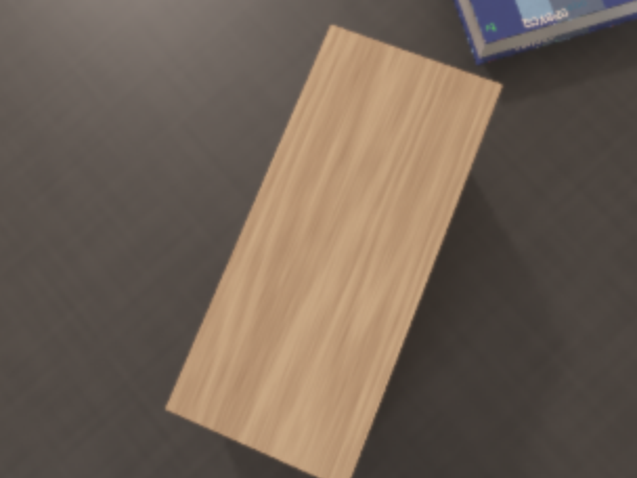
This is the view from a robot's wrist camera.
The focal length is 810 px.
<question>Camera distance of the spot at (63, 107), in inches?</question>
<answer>11.3 inches</answer>
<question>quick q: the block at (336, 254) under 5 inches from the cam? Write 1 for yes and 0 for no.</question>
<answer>0</answer>
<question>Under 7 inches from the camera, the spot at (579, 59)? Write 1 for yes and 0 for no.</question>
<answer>0</answer>
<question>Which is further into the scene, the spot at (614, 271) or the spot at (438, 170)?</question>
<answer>The spot at (614, 271)</answer>
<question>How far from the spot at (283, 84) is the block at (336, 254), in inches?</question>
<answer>4.1 inches</answer>
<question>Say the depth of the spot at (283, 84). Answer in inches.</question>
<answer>11.2 inches</answer>
